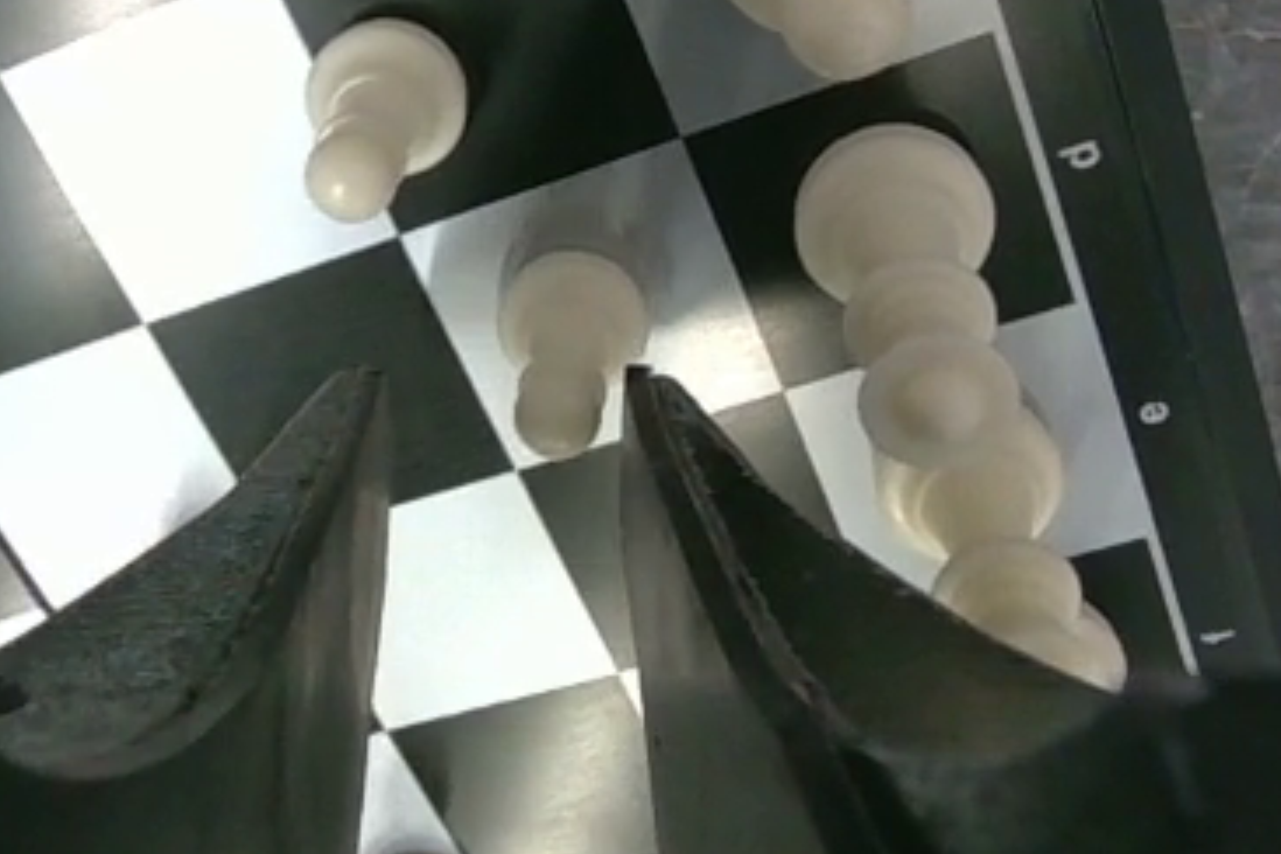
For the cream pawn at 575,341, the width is 1.4 centimeters.
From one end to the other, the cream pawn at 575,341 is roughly 2.2 centimeters.
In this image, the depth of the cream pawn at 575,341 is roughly 15.7 centimeters.
